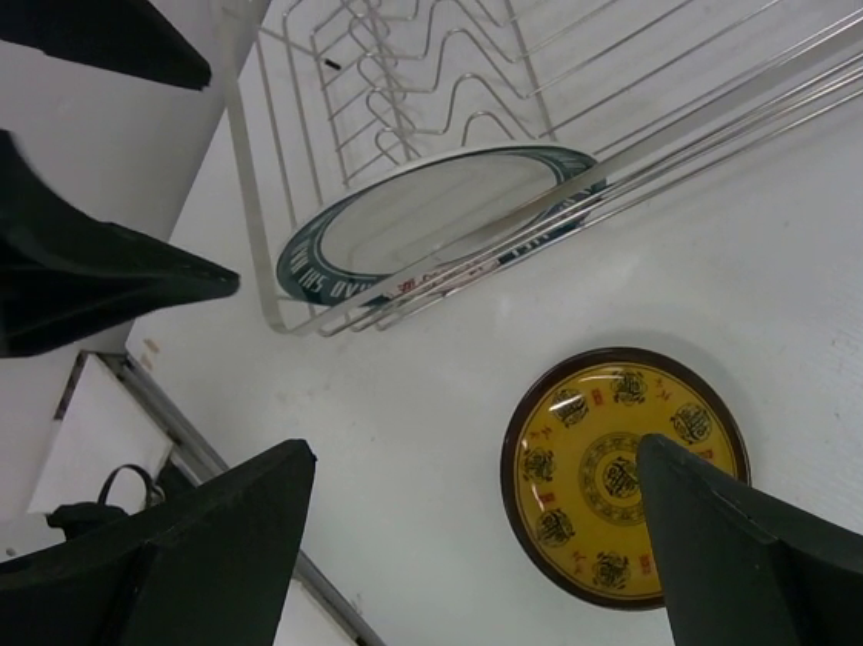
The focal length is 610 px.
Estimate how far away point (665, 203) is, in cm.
37.2
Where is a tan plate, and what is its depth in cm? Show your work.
Pixel: (573, 500)
Opposite edges: (543, 573), (684, 367)
Apparent span = √((684 - 543)² + (573 - 367)²) = 250 px
Real span ≈ 14.9 cm
Distance from the camera = focal length × real span / apparent span = 610 × 14.9 / 250 = 36.4 cm
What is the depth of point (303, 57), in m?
0.537
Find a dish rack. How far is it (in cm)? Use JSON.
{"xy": [668, 88], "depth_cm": 37.3}
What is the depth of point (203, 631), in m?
0.094
